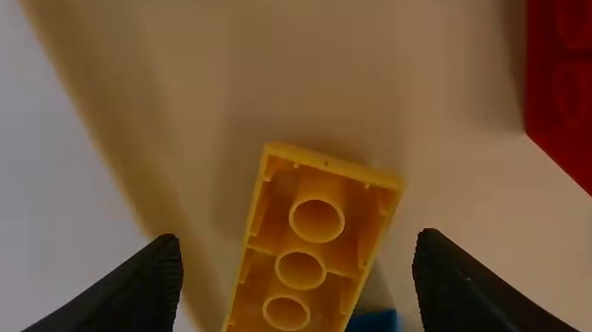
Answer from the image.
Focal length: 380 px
<question>Does the gripper lie to the left of the red block at (571, 64)? Return a boolean.</question>
<answer>True</answer>
<question>Quick one: in the image, is the orange-yellow block at (314, 245) right of the red block at (571, 64) or left of it?</question>
<answer>left</answer>
<question>Compared with the red block at (571, 64), is the orange-yellow block at (314, 245) down or up in the picture?</question>
<answer>down</answer>
